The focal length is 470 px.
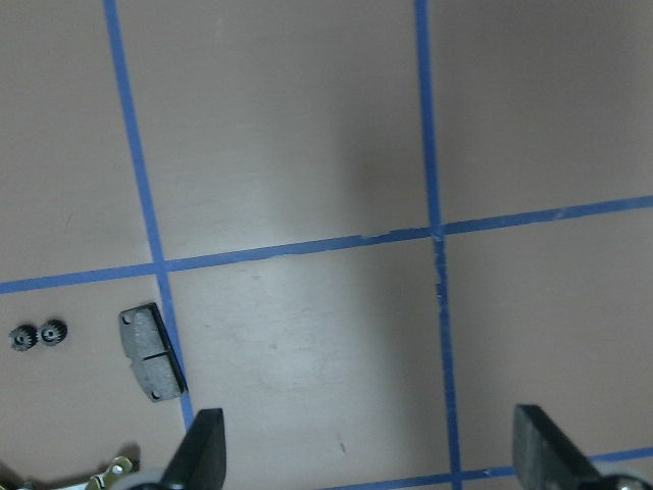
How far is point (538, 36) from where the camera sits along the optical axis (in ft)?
1.226

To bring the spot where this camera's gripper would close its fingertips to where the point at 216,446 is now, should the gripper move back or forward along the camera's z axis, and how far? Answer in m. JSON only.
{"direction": "back", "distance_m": 0.025}

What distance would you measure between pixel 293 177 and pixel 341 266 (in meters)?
0.087

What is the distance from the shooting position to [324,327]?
422 millimetres

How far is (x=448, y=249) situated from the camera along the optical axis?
1.336 feet

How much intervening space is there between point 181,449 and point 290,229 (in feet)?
0.961

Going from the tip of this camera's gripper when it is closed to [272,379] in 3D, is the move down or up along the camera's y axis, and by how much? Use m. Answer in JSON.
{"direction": "down", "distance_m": 0.063}

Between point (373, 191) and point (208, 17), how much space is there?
0.191 meters

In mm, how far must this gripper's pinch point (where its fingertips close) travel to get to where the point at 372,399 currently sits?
288

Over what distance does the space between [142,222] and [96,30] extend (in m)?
0.156

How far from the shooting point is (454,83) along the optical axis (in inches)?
15.01

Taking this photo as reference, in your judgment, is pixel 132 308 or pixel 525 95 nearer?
pixel 525 95

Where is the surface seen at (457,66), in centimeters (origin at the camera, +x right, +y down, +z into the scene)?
(10.3, -14.4, 37.9)

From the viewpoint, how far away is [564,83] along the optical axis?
0.380m

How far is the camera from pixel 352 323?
0.421 metres

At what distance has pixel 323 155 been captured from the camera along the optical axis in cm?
39.3

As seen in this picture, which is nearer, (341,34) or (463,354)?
(341,34)

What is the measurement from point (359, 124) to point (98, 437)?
374 mm

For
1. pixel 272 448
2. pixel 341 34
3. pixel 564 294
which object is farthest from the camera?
pixel 272 448

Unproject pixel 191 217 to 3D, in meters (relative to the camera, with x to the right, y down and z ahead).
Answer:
(-0.118, -0.025, 0.404)

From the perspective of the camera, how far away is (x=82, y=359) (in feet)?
1.407

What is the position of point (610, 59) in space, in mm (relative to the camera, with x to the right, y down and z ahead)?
(225, -150, 376)

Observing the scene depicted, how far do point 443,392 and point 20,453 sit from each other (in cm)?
40.3

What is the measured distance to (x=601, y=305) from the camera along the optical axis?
415 mm

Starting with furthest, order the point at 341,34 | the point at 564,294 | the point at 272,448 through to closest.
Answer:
the point at 272,448, the point at 564,294, the point at 341,34

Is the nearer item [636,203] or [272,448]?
[636,203]

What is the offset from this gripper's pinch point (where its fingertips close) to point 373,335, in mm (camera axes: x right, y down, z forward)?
(28, 22, 263)
